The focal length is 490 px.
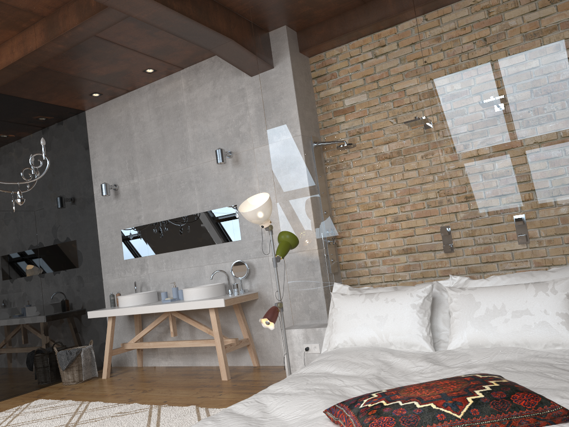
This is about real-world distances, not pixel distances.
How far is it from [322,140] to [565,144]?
5.67ft

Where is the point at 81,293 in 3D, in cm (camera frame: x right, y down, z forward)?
(-250, 99, 609)

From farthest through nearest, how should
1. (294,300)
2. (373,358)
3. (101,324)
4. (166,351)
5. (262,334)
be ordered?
1. (101,324)
2. (166,351)
3. (262,334)
4. (294,300)
5. (373,358)

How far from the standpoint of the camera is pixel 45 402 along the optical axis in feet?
15.4

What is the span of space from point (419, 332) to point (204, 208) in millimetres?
3141

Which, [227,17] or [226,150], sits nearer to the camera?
[227,17]

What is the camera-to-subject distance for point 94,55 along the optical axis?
16.5ft

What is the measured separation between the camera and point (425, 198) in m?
3.57

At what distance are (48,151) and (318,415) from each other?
5.25 m

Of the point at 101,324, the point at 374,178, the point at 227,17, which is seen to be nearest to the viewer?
the point at 374,178

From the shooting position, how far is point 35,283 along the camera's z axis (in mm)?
5609

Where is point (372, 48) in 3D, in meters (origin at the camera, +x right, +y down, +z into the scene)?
(0.68, -1.27, 3.79)

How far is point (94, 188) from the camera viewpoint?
6467 mm

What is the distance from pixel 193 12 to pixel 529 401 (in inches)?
143

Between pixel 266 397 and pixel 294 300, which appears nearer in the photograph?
pixel 266 397

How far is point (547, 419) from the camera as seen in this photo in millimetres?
1592

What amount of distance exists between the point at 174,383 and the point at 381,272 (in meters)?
2.42

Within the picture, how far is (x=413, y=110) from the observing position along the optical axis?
362 centimetres

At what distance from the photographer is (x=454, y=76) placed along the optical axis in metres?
3.47

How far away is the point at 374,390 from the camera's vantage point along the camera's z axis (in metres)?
2.33

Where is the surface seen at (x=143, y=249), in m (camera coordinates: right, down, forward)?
(-1.71, 0.44, 5.98)

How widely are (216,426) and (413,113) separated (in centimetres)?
257

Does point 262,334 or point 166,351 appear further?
point 166,351
